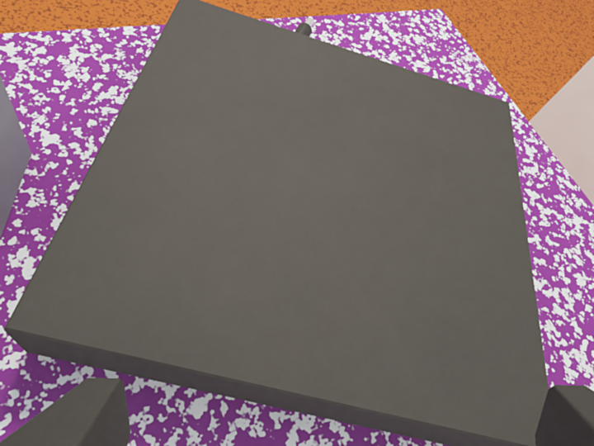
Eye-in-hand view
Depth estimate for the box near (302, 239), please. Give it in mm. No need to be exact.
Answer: 188 millimetres.
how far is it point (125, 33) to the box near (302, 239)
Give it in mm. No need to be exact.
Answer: 174 millimetres.
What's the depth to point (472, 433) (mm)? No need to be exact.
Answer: 165 millimetres.
